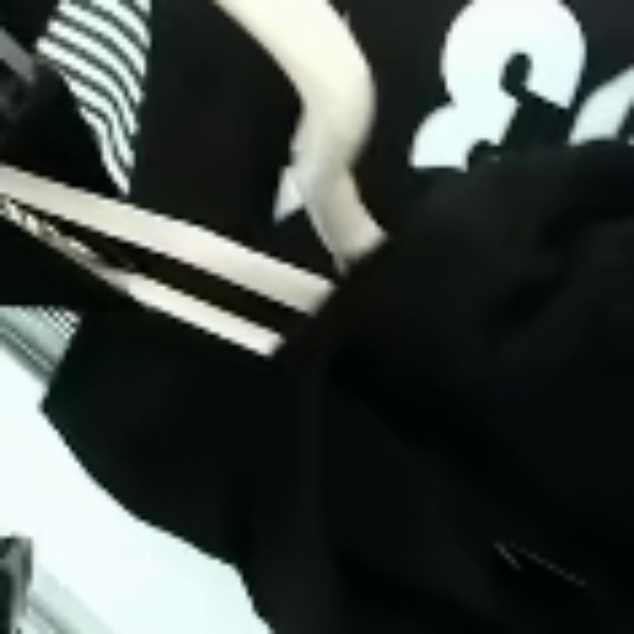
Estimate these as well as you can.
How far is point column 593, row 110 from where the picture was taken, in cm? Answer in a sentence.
The camera is separated from point column 593, row 110 by 40.1 centimetres.
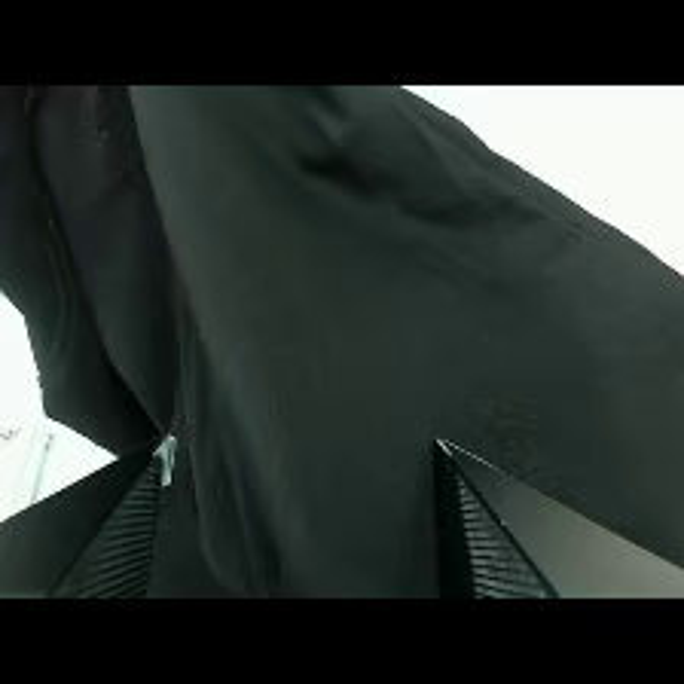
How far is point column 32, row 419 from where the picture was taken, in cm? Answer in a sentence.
The camera is separated from point column 32, row 419 by 51.9 centimetres.
